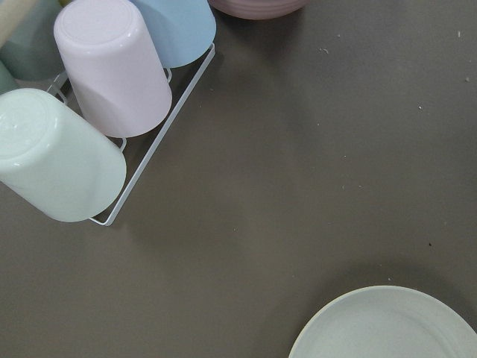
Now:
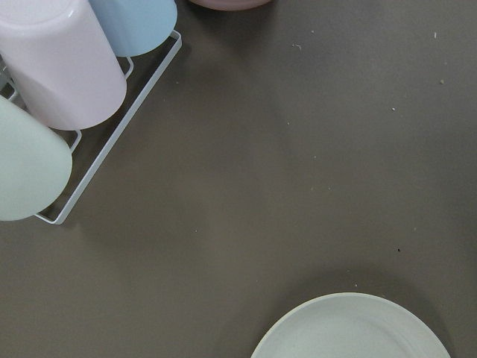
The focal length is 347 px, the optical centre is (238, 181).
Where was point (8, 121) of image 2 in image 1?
[78, 131]
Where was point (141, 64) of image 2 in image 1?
[177, 73]
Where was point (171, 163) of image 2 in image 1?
[208, 166]
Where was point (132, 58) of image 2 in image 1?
[172, 68]
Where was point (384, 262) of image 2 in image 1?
[417, 256]
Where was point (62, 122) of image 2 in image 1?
[117, 131]
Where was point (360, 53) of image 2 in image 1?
[386, 54]
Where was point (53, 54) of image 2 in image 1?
[115, 70]
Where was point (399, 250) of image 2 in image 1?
[430, 244]
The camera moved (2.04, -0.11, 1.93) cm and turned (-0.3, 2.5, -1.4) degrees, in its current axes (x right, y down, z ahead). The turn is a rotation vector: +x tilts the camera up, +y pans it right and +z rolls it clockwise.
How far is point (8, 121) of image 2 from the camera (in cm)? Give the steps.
Match in image 1: (78, 131)
Lens distortion: small
With the camera's turn undone = (78, 131) rotated by (0.3, -2.5, 1.4) degrees = (60, 124)
Shift in x = 60 - 8 = 52 px
Pixels from centre = 60 - 238 = -178 px
Depth = (focal length × move right - pixels from centre × move ahead) / shift = (347 × 2.04 - (-178) × 1.93) / 52 = (707.88 - (-343.54)) / 52 = 1051.42 / 52 = 20.2 cm
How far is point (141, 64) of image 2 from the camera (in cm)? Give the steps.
Match in image 1: (177, 73)
Lens distortion: small
With the camera's turn undone = (177, 73) rotated by (0.3, -2.5, 1.4) degrees = (164, 68)
Shift in x = 164 - 141 = 23 px
Pixels from centre = 164 - 238 = -74 px
Depth = (focal length × move right - pixels from centre × move ahead) / shift = (347 × 2.04 - (-74) × 1.93) / 23 = (707.88 - (-142.82)) / 23 = 850.7 / 23 = 37.0 cm
